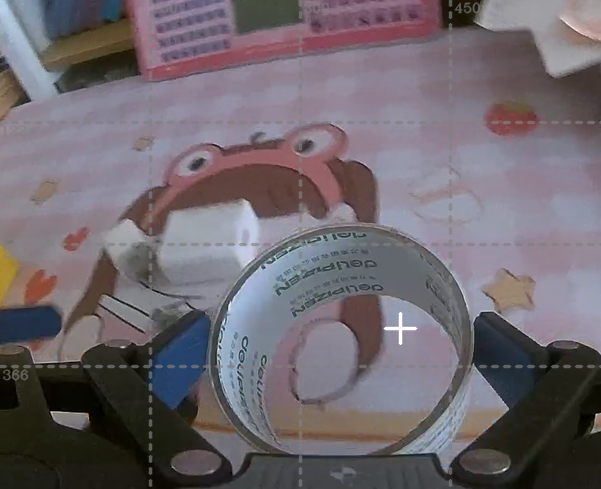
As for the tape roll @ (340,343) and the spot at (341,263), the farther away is the tape roll @ (340,343).
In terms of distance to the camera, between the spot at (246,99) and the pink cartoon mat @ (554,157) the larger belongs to the spot at (246,99).
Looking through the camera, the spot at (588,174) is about 0.257 m away.
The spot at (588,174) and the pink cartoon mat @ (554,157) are 0.026 m apart.
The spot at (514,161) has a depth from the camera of 0.282 m.
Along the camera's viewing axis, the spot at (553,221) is 0.246 m out.
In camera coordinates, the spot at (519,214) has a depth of 0.257 m.
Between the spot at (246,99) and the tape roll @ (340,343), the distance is 0.257 m.
